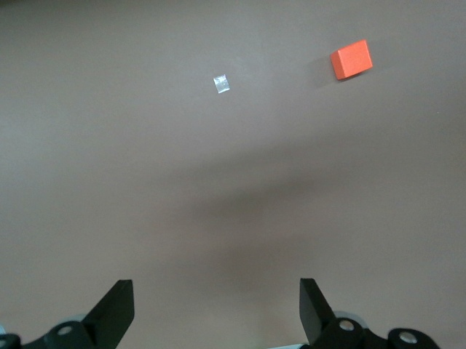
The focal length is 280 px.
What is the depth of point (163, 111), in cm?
55.5
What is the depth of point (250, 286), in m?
0.643
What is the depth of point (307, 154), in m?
0.565
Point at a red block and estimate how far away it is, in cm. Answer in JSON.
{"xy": [352, 59], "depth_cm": 48.0}
